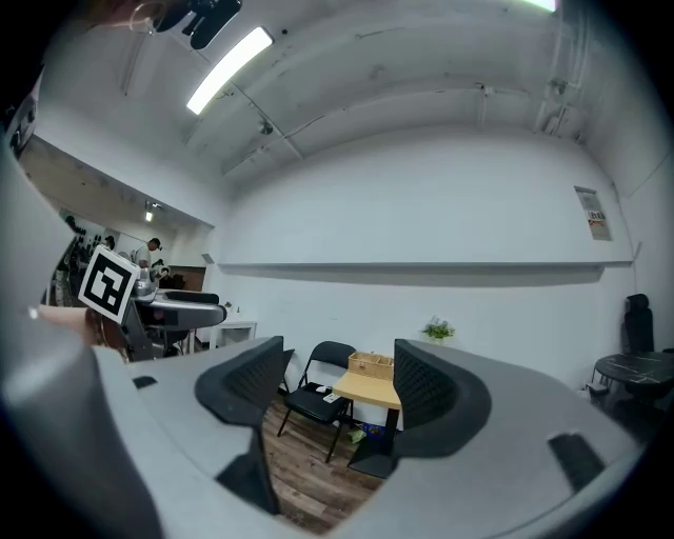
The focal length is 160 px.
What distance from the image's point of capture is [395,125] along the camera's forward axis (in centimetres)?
142.1

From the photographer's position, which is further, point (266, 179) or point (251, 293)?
point (266, 179)

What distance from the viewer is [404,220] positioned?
3.892ft

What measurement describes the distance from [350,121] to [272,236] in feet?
5.439

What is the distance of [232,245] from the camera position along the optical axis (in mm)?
2268

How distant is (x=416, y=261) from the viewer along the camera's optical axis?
3.527 feet

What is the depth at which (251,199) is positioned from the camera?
238.9cm

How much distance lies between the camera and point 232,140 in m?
1.852

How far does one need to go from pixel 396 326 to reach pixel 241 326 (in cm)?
166.1

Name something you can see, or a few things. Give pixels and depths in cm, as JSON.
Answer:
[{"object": "box", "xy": [370, 364], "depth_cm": 81.8}]

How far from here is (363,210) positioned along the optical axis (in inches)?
54.14

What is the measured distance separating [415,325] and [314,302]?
941 millimetres

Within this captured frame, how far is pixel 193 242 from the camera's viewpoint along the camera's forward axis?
3.243m

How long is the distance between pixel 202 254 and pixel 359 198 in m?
2.868

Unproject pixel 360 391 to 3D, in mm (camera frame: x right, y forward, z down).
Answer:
(117, 648, 612)

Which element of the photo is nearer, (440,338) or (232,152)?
(440,338)

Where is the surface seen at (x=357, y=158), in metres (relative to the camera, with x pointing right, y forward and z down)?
(0.236, 1.583, -1.200)
